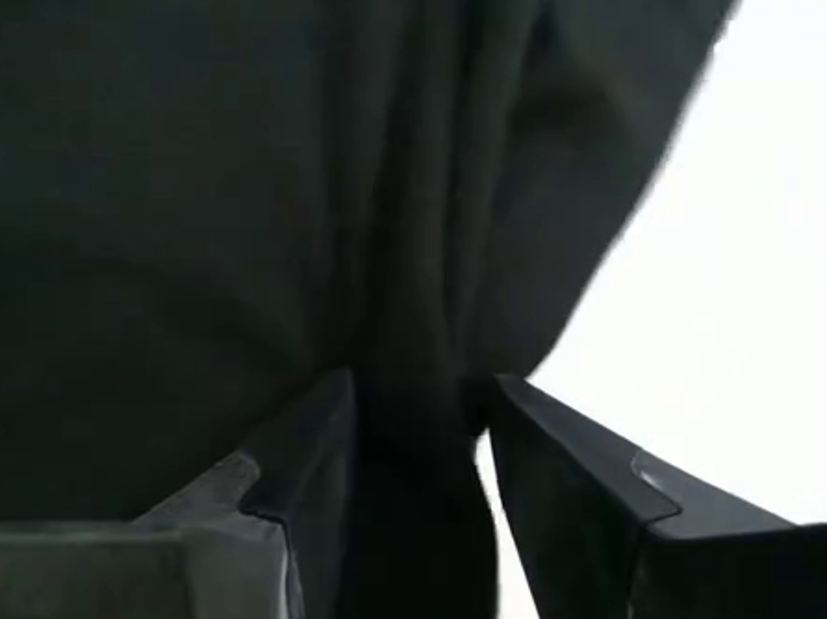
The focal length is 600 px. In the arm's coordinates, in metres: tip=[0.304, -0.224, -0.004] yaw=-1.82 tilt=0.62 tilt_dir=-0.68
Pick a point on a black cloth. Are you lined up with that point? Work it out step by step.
Black cloth: at (412, 406)
Spot straight below the gripper: (407, 406)
Error right in the picture ≈ 0.002 m
Error up in the picture ≈ 0.000 m
Picture right, in the arm's axes = (cos(yaw), sin(yaw)) = (cos(-1.82), sin(-1.82)) = (-0.247, -0.969)
Picture up, in the arm's axes = (-sin(yaw), cos(yaw)) = (0.969, -0.247)
Move = error right · picture right + error up · picture up = 0.002 · (-0.247, -0.969) + 0.000 · (0.969, -0.247) = (0.000, -0.002) m
New position = tip + move = (0.304, -0.224) + (0.000, -0.002) = (0.304, -0.226) m
Length of the move = √(0.000² + (-0.002)²) = 0.002 m
Lined up (within 0.02 m)? 0.002 < 0.02, so yes
